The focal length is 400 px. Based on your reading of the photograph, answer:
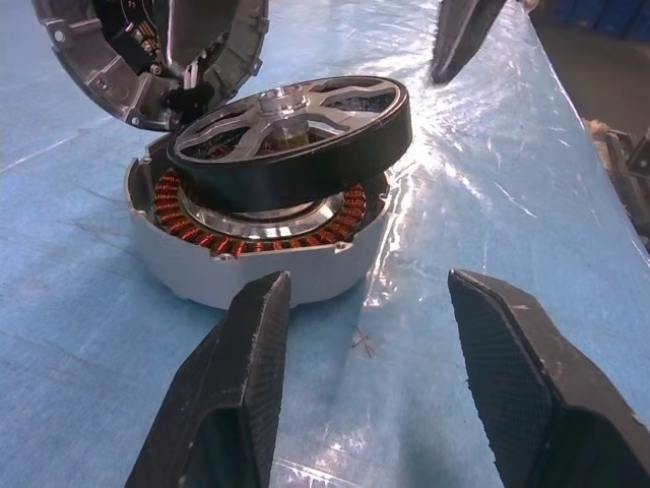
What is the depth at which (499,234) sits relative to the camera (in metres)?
0.19

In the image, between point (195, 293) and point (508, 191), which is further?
point (508, 191)

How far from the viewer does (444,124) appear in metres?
0.28

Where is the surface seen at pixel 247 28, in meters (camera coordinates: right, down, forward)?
(-0.031, -0.081, 0.145)

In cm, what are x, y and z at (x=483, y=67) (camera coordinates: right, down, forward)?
(15.0, -17.6, 38.6)

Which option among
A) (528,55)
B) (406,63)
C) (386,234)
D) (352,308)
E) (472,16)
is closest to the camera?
(472,16)

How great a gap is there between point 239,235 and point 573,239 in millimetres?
163

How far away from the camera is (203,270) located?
115 mm

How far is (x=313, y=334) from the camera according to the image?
13.6 cm

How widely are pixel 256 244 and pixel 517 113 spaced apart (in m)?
0.27

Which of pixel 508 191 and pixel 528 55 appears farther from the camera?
pixel 528 55

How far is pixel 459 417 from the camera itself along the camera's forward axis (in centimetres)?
12.0

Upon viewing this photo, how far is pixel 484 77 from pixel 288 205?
1.071 feet

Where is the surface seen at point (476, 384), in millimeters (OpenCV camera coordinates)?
(35, 33, 94)

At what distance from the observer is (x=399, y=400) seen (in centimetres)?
12.2

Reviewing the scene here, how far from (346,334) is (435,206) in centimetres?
9.4

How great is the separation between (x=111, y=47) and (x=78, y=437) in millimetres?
118

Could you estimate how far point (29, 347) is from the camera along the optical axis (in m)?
0.12

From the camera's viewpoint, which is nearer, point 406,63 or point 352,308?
point 352,308

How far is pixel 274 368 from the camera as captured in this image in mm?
87

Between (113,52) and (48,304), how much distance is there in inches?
3.42

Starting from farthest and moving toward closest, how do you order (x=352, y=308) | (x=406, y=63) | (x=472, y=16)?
(x=406, y=63) → (x=352, y=308) → (x=472, y=16)

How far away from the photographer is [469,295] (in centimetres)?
9.1
